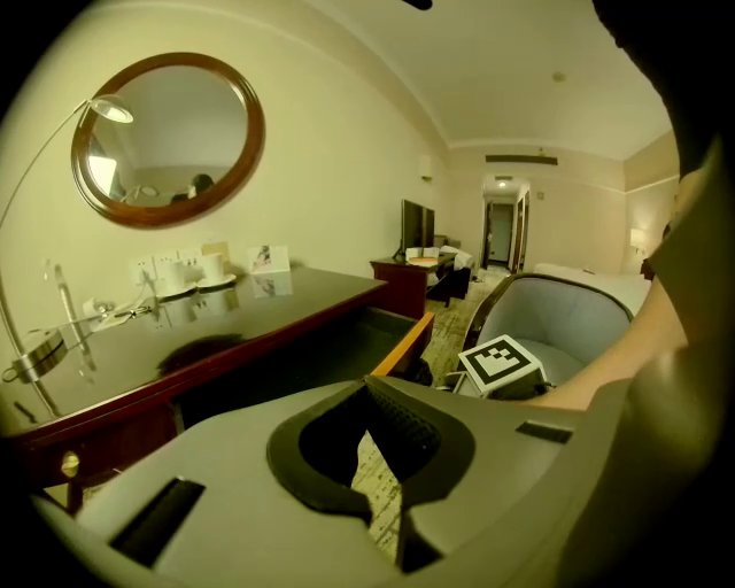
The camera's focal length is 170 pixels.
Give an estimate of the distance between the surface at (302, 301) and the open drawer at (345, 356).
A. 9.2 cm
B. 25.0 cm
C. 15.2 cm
C
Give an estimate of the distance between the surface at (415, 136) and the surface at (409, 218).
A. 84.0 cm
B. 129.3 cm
B
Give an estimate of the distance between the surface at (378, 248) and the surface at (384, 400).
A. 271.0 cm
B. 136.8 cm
B
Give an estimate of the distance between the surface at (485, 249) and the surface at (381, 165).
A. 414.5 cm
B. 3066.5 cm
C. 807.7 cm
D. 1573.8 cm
A
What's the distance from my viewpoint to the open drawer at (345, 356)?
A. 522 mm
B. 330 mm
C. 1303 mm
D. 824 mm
B
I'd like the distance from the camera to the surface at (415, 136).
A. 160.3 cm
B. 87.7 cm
A
